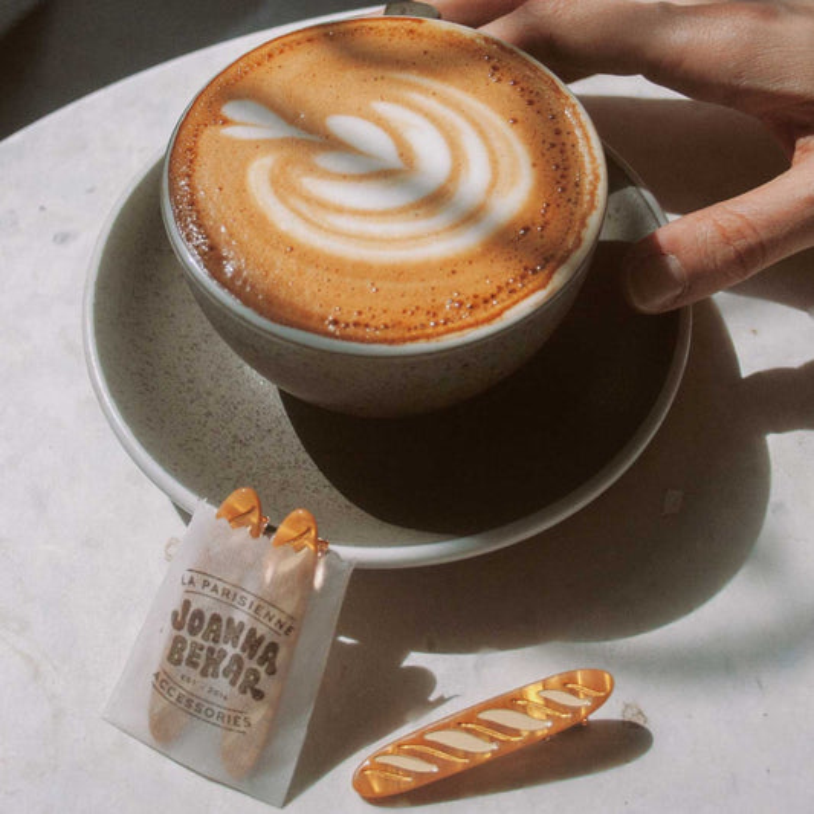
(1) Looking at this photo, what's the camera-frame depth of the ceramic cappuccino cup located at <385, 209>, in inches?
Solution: Approximately 12.1 in.
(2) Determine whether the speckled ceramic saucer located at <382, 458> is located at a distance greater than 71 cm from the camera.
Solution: No.
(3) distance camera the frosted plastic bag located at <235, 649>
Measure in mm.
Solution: Approximately 289 mm.
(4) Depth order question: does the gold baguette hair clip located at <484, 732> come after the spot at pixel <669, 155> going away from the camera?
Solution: No.
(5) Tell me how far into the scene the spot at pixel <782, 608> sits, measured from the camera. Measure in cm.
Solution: Approximately 32.3 cm.
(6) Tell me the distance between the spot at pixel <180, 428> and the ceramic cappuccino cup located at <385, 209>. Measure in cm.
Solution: Approximately 7.4 cm.
